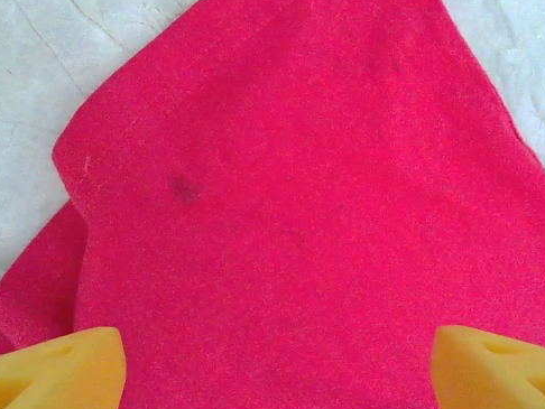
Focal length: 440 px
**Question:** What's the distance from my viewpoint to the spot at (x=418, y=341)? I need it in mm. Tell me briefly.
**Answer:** 213 millimetres.

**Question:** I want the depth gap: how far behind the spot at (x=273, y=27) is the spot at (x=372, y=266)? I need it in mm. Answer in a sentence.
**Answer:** That's about 28 millimetres.

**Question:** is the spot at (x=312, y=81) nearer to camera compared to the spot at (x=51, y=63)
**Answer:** No.

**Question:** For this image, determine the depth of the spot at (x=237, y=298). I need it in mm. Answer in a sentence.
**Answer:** I'd say 178 millimetres.

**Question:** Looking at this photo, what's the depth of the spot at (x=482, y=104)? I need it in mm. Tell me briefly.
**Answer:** Close to 209 millimetres.

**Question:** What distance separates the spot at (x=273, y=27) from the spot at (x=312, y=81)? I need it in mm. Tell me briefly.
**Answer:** Best guess: 27 millimetres.

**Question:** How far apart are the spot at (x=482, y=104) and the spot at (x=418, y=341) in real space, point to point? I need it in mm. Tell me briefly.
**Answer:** Estimated: 118 millimetres.

